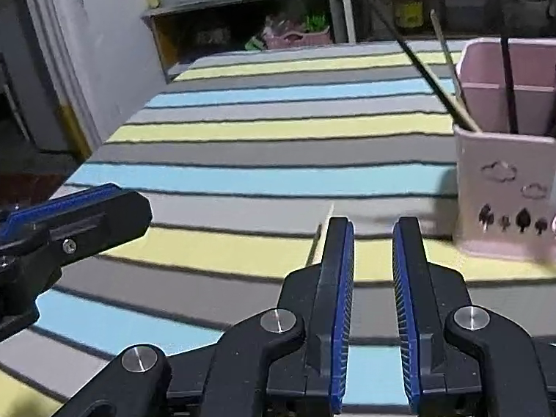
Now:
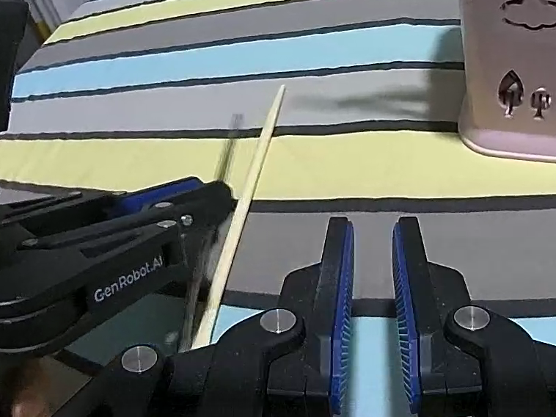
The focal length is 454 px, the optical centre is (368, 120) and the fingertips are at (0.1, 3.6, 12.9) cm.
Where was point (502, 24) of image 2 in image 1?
[481, 178]
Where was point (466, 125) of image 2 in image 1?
[458, 237]
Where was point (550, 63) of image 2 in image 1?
[510, 200]
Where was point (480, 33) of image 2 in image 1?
[468, 183]
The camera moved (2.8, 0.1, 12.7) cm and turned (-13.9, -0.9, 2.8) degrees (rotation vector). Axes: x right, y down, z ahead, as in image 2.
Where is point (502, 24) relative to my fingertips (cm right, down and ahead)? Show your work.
Same point in image 1: (481, 178)
Lens distortion: too large to triangulate
Depth ≈ 17.2 cm
Right of the camera ≈ 5.3 cm
Down from the camera ≈ -3.8 cm
From the fingertips = (right, down, depth) − fingertips = (5.3, -3.8, 17.2) − (0.1, 3.6, 12.9) = (5.2, -7.4, 4.3) cm
If I closed now, would that point be between the fingertips? no
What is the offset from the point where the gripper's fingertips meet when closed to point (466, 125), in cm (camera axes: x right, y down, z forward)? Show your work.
Same point in image 1: (458, 237)
Lens distortion: small
Without the rotation = (458, 237) rotated by (13.9, 0.9, -2.8) degrees = (465, 120)
Parallax in y = 120 − 125 = -5 px, too small to triangulate
Depth ≈ 22.3 cm
Right of the camera = (x − centre x) × depth / focal length = (466 − 368) × 22.3 / 454 = 4.8 cm
Down from the camera = (y − centre y) × depth / focal length = (125 − 120) × 22.3 / 454 = 0.2 cm
From the fingertips = (right, down, depth) − fingertips = (4.8, 0.2, 22.3) − (0.1, 3.6, 12.9) = (4.7, -3.4, 9.4) cm
If I closed now, would that point be between the fingertips? no
